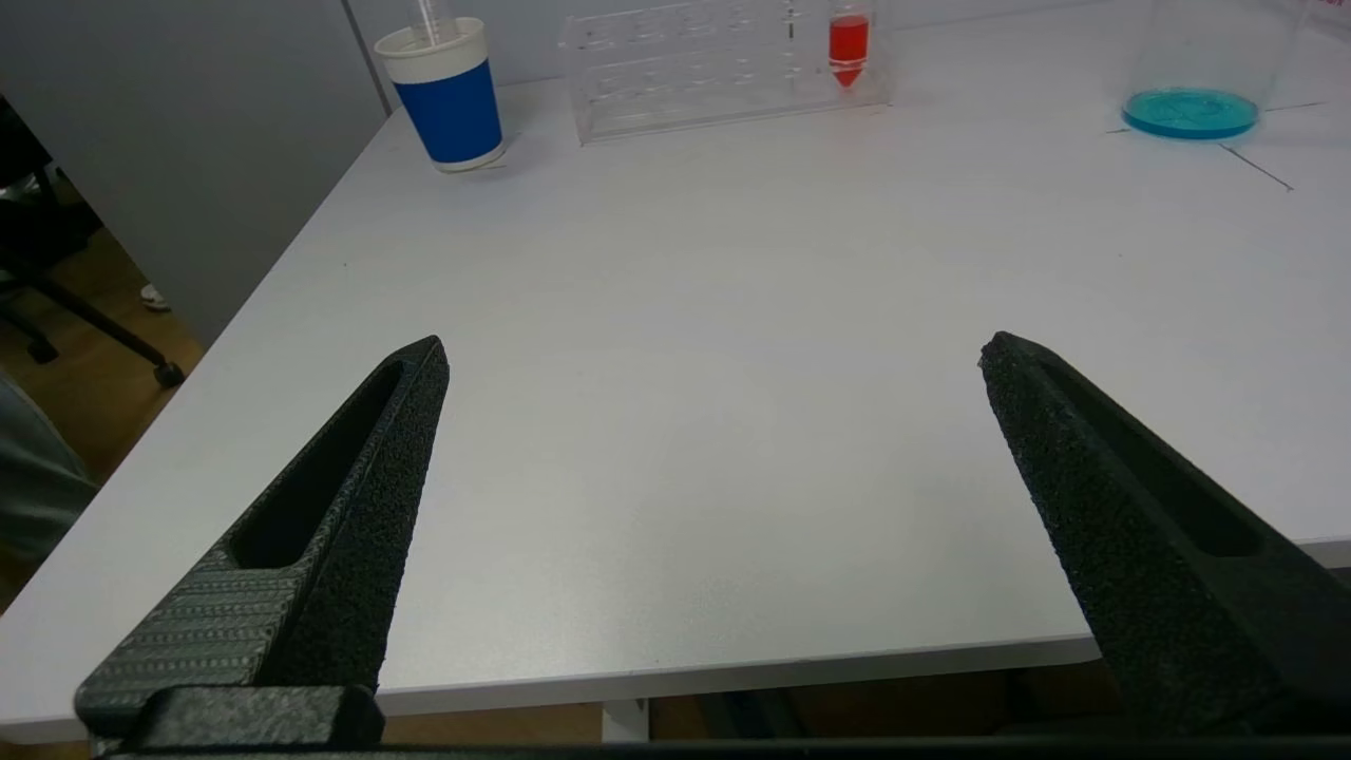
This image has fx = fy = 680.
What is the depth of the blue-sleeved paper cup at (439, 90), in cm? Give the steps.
Actual span ≈ 9.1 cm
Opposite edges: (431, 46), (455, 171)
Apparent span = sqrt((455 - 431)^2 + (171 - 46)^2) = 127 px
Distance from the camera = focal length * actual span / apparent span = 680 * 9.1 / 127 = 48.7 cm
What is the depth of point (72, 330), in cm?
214.9
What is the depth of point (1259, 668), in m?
0.062
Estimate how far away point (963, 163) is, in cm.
43.1
